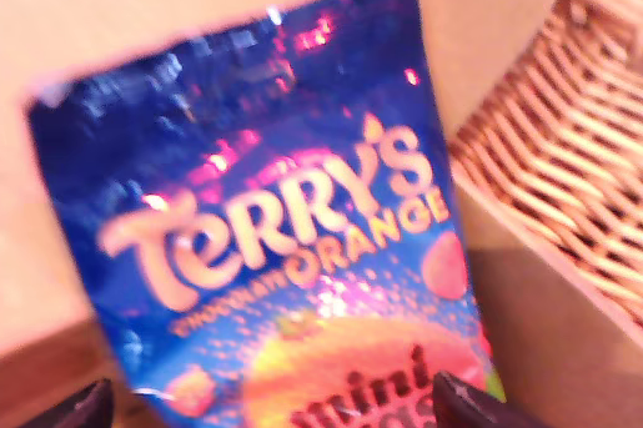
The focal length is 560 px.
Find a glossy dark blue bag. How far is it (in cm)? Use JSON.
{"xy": [247, 179], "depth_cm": 13.3}
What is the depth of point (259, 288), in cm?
13.5
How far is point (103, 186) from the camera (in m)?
0.121
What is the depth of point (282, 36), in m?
0.130
